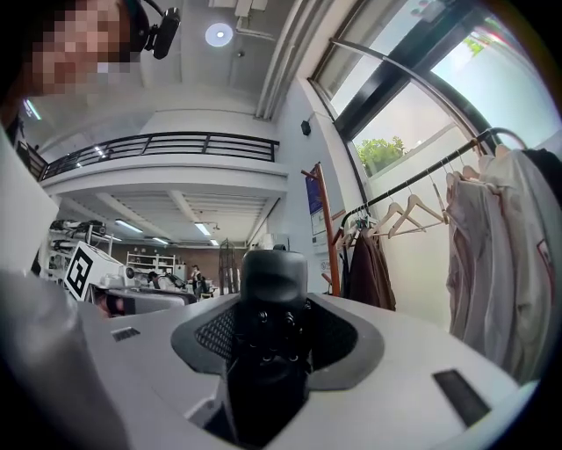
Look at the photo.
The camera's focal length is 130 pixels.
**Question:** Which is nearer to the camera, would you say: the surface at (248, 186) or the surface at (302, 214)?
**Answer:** The surface at (302, 214)

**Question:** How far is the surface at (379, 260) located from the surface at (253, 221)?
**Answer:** 11.7 feet

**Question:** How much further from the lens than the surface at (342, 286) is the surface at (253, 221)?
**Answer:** 10.1 feet

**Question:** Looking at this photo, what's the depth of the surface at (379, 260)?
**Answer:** 1.8 feet

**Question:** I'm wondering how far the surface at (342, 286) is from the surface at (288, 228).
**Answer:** 4.1 feet

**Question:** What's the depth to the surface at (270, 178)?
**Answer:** 6.5 feet

